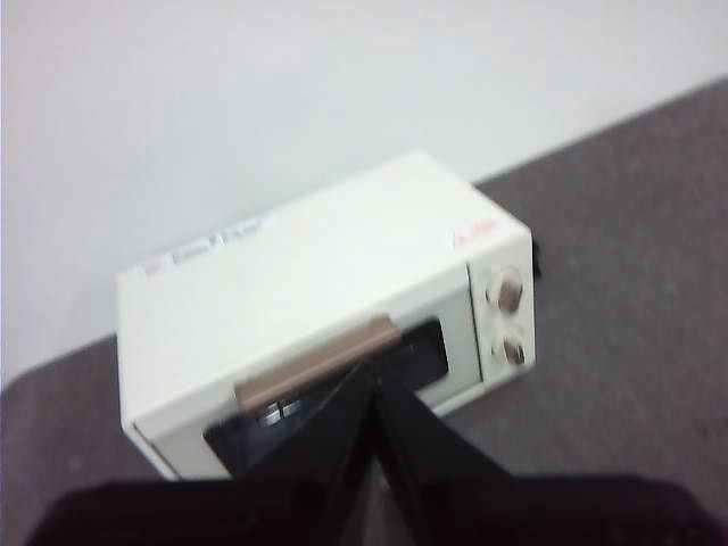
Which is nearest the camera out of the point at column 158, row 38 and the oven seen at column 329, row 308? The oven seen at column 329, row 308 is in front.
